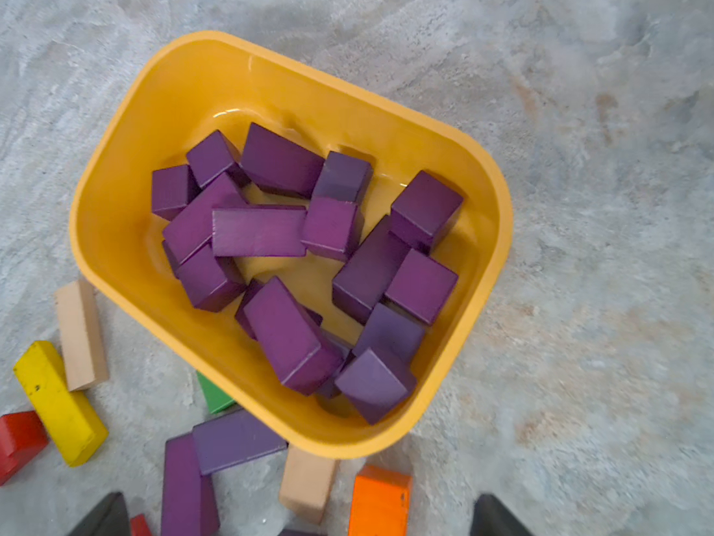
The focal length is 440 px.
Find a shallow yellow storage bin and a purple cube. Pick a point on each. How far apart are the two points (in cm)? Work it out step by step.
Shallow yellow storage bin: at (214, 82), depth ~ 29.3 cm
Purple cube: at (283, 166), depth ~ 27.2 cm
Gap across the image ~ 7.4 cm
Depth gap = 29.3 - 27.2 = 2.1 cm
Distance = sqrt(gap across the image**2 + depth gap**2) = sqrt(7.4**2 + 2.1**2) = 7.7 cm
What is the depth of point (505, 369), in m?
0.24
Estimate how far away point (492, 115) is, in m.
0.27
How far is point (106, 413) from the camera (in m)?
0.31
